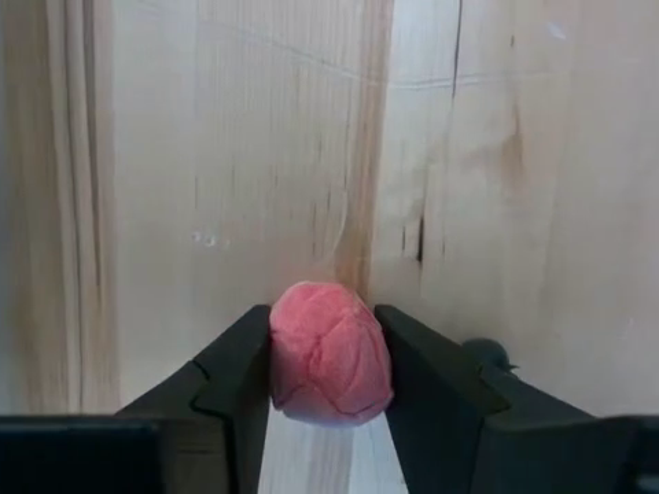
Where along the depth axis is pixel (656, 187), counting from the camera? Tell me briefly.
Looking through the camera, pixel (656, 187) is about 11.2 cm away.

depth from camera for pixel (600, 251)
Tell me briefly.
The range from the camera to pixel (600, 251) is 11.2 cm.

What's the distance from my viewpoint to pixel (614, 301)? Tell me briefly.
In camera coordinates, pixel (614, 301) has a depth of 11.5 cm.

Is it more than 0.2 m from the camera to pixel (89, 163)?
Nope.

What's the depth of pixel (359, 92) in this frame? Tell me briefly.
The camera is separated from pixel (359, 92) by 10.1 cm.

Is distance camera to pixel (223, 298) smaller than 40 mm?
Nope.

